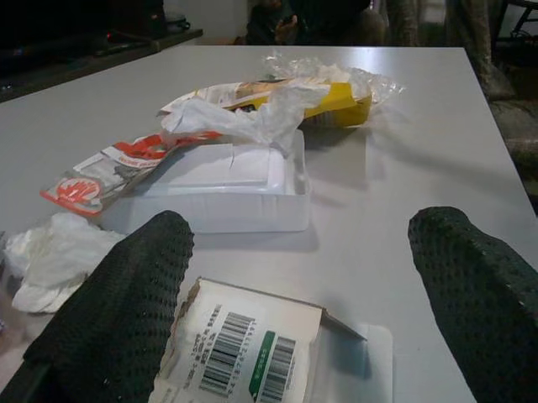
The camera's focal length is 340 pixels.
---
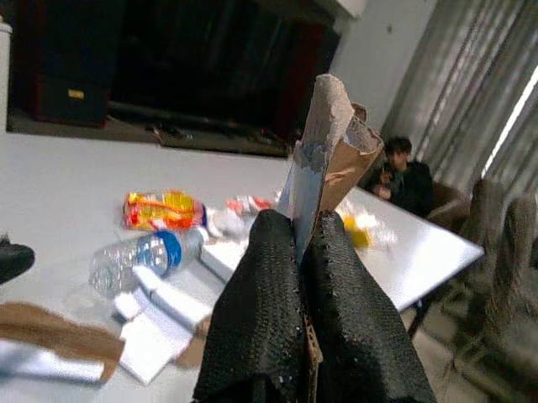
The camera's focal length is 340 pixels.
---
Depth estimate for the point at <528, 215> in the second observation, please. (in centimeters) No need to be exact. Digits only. 104
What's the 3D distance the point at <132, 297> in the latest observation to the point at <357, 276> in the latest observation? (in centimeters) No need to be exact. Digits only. 29
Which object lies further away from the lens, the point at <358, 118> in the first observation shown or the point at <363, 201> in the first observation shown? point at <358, 118> in the first observation shown
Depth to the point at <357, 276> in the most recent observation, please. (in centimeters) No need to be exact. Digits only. 7
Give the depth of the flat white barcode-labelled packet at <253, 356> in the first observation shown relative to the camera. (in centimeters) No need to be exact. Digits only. 13
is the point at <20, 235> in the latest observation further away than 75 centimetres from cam No
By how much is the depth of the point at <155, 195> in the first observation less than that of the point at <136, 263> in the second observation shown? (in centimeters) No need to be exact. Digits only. 12
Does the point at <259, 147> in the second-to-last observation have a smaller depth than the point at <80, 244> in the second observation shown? Yes
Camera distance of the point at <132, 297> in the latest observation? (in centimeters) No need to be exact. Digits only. 31
